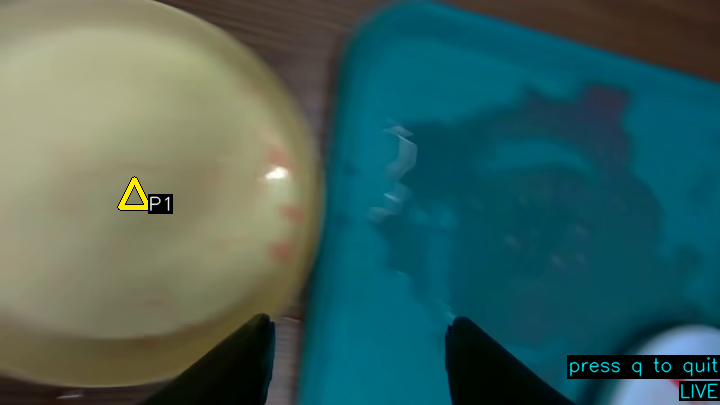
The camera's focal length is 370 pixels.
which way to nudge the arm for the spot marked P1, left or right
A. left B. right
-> A
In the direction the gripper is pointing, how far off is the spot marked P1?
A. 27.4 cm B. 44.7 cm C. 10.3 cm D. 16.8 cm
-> C
